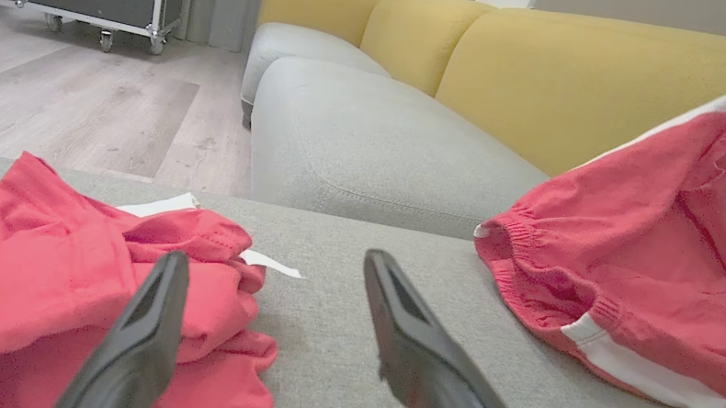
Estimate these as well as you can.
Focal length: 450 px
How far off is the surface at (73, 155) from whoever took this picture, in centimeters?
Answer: 111.5 centimeters.
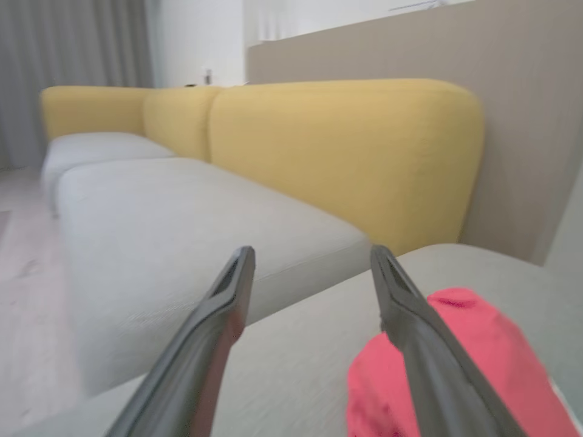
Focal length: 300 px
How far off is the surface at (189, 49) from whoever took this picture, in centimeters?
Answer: 224.0 centimeters.
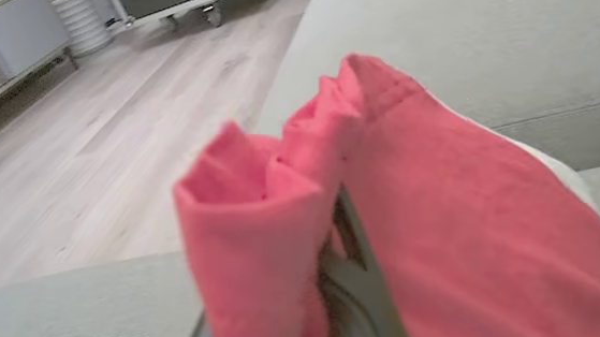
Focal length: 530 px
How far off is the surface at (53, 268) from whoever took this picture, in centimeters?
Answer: 120.9 centimeters.
